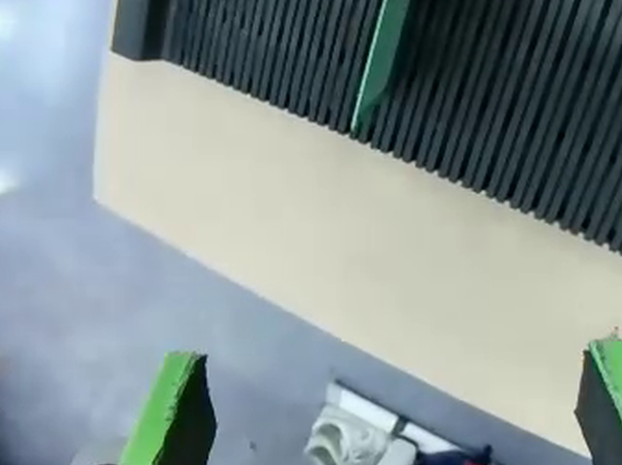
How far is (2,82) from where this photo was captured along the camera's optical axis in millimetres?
2135

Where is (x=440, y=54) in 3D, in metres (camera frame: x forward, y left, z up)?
(0.369, -0.073, 0.102)

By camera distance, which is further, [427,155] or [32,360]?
[32,360]

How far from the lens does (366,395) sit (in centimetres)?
170.8

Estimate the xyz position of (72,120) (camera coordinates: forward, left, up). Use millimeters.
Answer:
(1984, 748, 332)

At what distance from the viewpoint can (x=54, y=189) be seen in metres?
2.150

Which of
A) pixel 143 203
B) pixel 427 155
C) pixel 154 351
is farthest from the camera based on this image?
pixel 154 351

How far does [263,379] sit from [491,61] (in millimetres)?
1651

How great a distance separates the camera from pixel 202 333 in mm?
1978

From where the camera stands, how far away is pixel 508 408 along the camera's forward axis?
0.448 m

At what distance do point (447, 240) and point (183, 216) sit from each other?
23.1 centimetres

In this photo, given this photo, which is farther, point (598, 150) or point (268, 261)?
point (268, 261)

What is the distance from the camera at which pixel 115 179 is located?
0.580m

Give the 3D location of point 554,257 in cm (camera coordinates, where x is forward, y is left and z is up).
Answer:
(38.5, -14.6, -1.7)

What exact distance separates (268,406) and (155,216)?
1.463 metres

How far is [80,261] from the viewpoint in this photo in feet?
7.226

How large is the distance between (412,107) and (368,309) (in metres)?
0.158

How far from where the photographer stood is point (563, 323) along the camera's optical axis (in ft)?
1.305

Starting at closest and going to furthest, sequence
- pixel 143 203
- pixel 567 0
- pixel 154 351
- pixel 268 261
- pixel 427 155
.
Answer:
pixel 567 0, pixel 427 155, pixel 268 261, pixel 143 203, pixel 154 351

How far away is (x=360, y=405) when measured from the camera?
166.2 cm

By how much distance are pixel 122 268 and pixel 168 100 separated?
1.665 meters

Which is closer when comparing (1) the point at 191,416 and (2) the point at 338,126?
(1) the point at 191,416

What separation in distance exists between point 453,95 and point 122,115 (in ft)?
0.981
